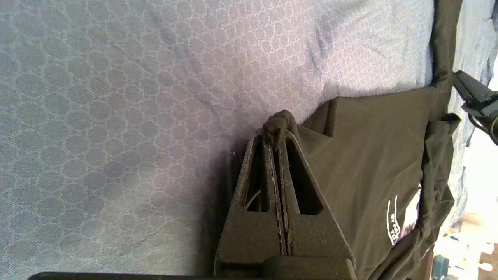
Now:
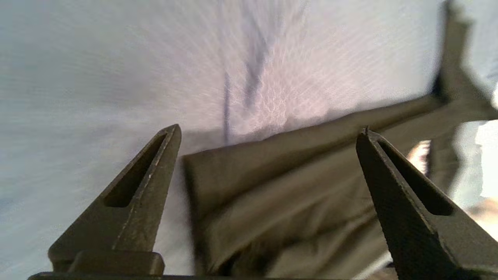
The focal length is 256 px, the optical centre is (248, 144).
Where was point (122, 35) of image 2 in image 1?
[112, 199]
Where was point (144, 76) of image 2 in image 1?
[139, 231]
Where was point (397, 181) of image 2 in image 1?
on the gripper
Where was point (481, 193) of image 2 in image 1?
[465, 208]
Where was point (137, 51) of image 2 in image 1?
[131, 208]
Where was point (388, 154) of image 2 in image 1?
on the gripper
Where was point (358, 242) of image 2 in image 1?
out of view
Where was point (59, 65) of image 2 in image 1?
[30, 260]
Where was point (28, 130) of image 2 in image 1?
out of view
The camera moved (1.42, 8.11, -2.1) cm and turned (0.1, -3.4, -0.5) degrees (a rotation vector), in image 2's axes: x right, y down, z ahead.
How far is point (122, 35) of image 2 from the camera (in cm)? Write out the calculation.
In image 1: (112, 199)
Lens distortion: small
Corrected for the turn = (112, 199) rotated by (-0.1, 3.4, 0.5) degrees = (130, 197)
Shift in y = 197 - 35 = 162 px
Pixels from centre = 197 - 144 = 53 px
Depth = (focal length · move down - pixels from centre · move ahead) / shift = (256 · 8.11 - 53 · (-2.1)) / 162 = (2076.16 - (-111.3)) / 162 = 2187.46 / 162 = 13.5 cm
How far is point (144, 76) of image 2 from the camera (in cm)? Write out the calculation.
In image 1: (139, 231)
Lens distortion: small
Corrected for the turn = (139, 231) rotated by (-0.1, 3.4, 0.5) degrees = (156, 229)
Shift in y = 229 - 76 = 153 px
Pixels from centre = 229 - 144 = 85 px
Depth = (focal length · move down - pixels from centre · move ahead) / shift = (256 · 8.11 - 85 · (-2.1)) / 153 = (2076.16 - (-178.5)) / 153 = 2254.66 / 153 = 14.7 cm
